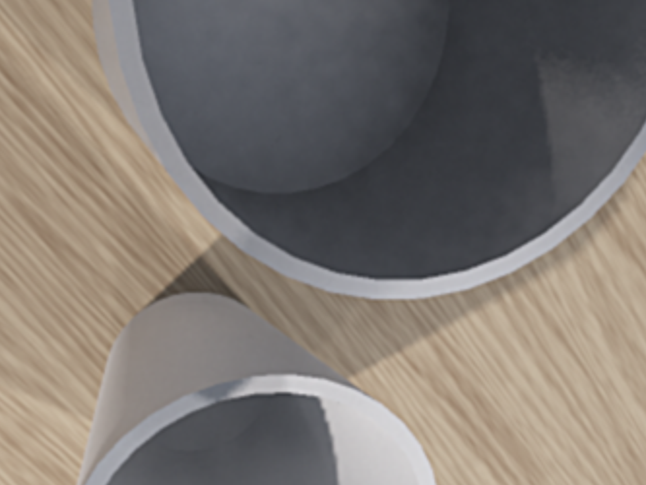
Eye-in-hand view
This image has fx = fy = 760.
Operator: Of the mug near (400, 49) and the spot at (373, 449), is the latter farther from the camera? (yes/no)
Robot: No.
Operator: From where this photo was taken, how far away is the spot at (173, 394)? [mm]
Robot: 120 mm.
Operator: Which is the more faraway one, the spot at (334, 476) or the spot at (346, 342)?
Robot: The spot at (346, 342).
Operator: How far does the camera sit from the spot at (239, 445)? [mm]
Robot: 202 mm.
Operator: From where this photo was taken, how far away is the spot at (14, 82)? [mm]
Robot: 172 mm.
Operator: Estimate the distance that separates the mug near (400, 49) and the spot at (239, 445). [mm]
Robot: 111 mm.
